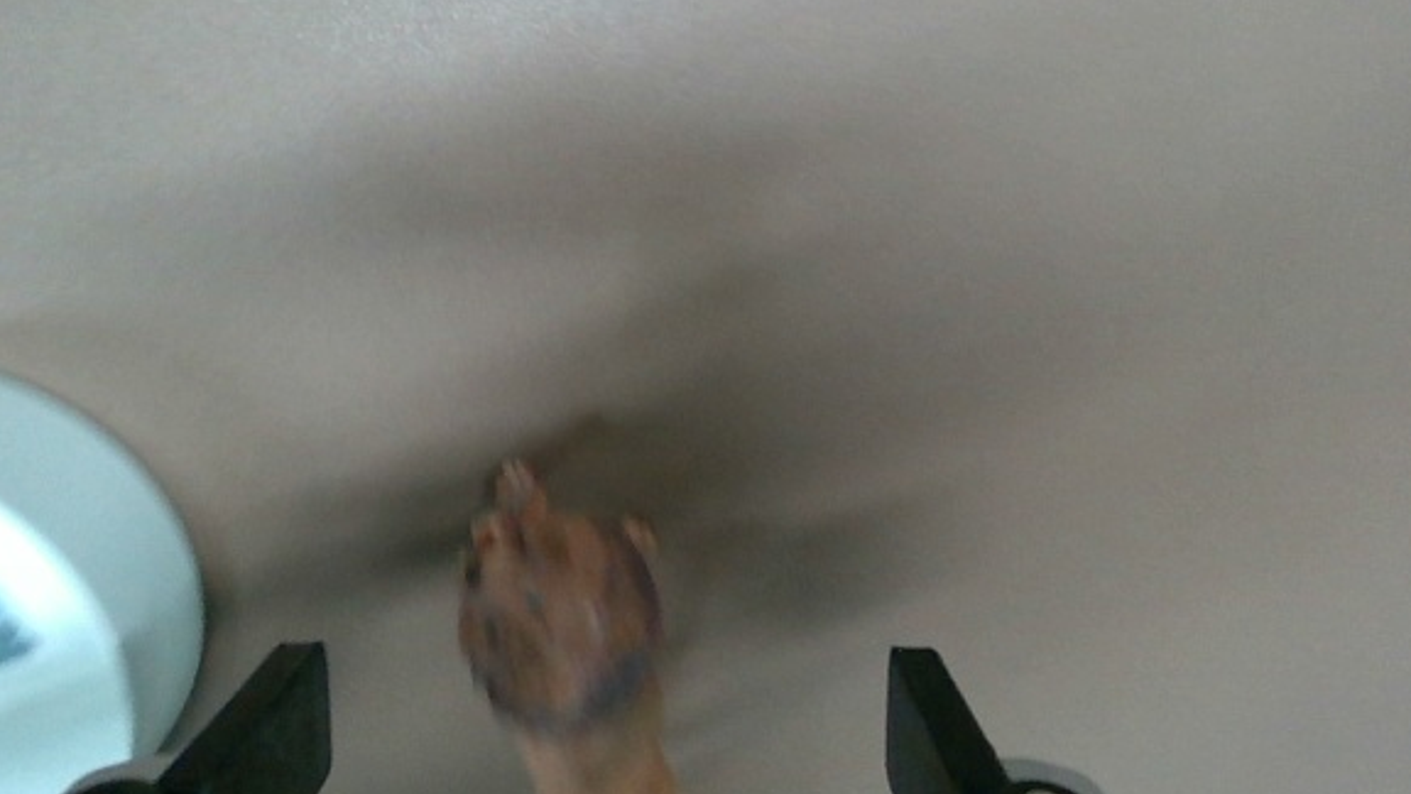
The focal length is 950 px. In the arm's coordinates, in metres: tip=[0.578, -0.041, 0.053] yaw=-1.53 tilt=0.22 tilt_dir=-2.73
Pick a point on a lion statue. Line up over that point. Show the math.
Lion statue: at (567, 667)
Spot straight below the gripper: (611, 668)
Error right in the picture ~ -0.008 m
Error up in the picture ~ 0.006 m
Picture right, in the arm's axes = (cos(yaw), sin(yaw)) = (cos(-1.53), sin(-1.53)) = (0.041, -0.999)
Picture up, in the arm's axes = (-sin(yaw), cos(yaw)) = (0.999, 0.041)
Move = error right * picture right + error up * picture up = -0.008 * (0.041, -0.999) + 0.006 * (0.999, 0.041) = (0.006, 0.008) m
New position = tip + move = (0.578, -0.041) + (0.006, 0.008) = (0.584, -0.033) m
Distance to move = sqrt(0.006**2 + 0.008**2) = 0.010 m
Lined up before the move (within 0.02 m)? 0.010 < 0.02, so yes
